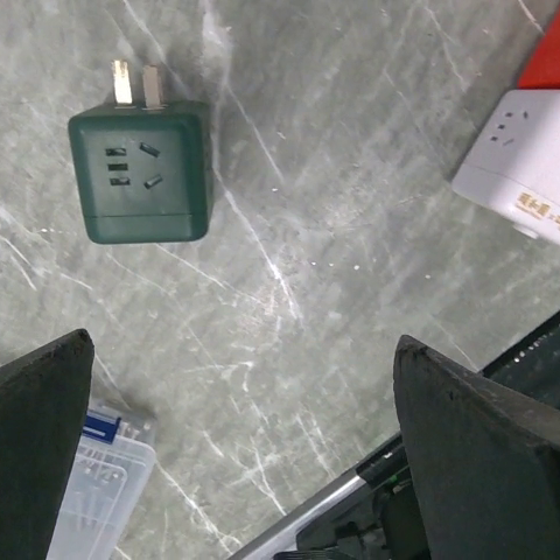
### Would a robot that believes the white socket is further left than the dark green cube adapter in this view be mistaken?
Yes.

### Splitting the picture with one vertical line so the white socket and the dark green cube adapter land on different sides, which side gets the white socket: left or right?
Right.

